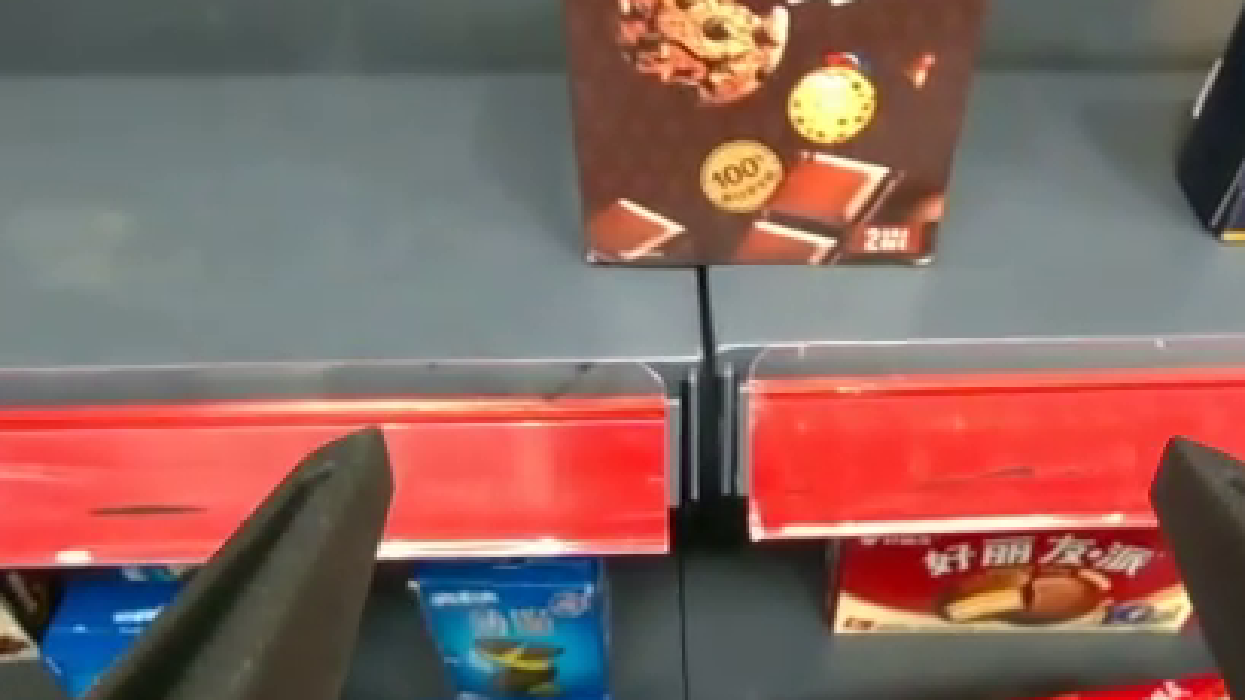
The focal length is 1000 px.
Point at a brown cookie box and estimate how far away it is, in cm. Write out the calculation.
Location: (759, 101)
Endpoints: (573, 106), (966, 106)
Apparent span = 966 - 573 = 393 px
Actual span ≈ 8.4 cm
Depth = focal length × actual span / apparent span = 1000 × 8.4 / 393 = 21.4 cm
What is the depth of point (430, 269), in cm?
25.2
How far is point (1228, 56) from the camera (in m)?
0.24
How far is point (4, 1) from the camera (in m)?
0.34
